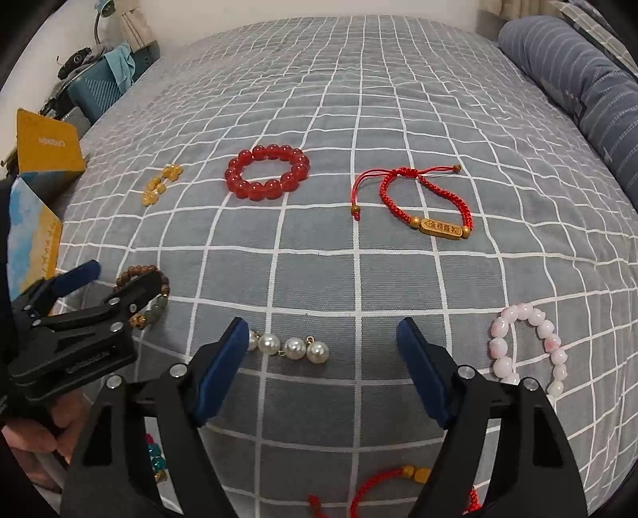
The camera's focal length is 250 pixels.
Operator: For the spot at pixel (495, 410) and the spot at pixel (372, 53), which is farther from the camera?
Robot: The spot at pixel (372, 53) lies farther out.
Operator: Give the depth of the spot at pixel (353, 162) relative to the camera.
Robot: Its depth is about 18.8cm.
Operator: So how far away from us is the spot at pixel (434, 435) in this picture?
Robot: I'd estimate 9.3cm.
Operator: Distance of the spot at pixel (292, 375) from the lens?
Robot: It's 11.5cm away.
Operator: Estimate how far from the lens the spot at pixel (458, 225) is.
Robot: The spot at pixel (458, 225) sits about 15.0cm away.
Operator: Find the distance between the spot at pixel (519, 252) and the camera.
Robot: 13.6cm from the camera.
